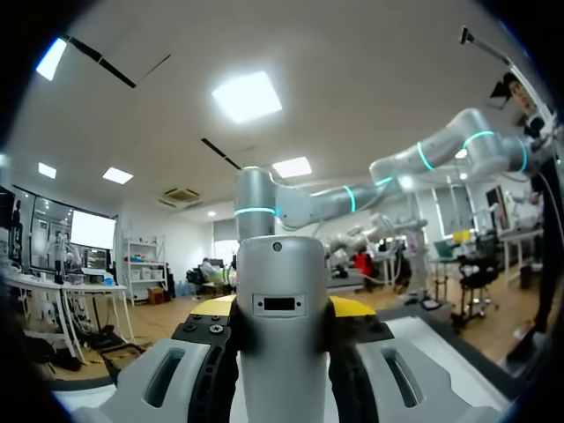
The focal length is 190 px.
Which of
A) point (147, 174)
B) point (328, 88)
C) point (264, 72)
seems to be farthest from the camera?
point (147, 174)

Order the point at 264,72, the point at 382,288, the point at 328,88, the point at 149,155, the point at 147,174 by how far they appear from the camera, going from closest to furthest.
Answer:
the point at 264,72 → the point at 328,88 → the point at 149,155 → the point at 147,174 → the point at 382,288

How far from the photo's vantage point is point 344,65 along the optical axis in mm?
1340

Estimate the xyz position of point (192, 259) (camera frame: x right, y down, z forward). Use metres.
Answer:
(-2.783, 1.231, 4.961)

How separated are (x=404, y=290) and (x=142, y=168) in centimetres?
556.1

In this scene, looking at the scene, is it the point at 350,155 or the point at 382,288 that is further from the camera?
the point at 382,288

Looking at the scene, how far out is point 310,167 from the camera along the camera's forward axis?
345.8cm

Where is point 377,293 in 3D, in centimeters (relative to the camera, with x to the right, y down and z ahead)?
(196.1, 161.2, 344.7)

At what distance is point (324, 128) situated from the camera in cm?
236.4

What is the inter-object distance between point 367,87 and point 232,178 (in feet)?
9.443

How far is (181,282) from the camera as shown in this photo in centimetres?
443.5

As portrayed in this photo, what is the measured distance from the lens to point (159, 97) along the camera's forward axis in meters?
1.360

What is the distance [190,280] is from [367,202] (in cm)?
510.5

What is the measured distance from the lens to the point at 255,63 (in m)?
1.290

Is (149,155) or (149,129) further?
(149,155)

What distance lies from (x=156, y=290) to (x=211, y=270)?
5.551 feet

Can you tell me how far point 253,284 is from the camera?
0.274 ft

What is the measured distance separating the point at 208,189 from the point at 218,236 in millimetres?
2114

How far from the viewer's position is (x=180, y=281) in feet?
14.497

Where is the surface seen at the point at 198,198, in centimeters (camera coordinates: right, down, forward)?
(-218.2, -48.3, 428.3)

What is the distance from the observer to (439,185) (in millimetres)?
3851

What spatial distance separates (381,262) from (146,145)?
5273 mm

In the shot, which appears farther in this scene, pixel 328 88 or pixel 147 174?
pixel 147 174
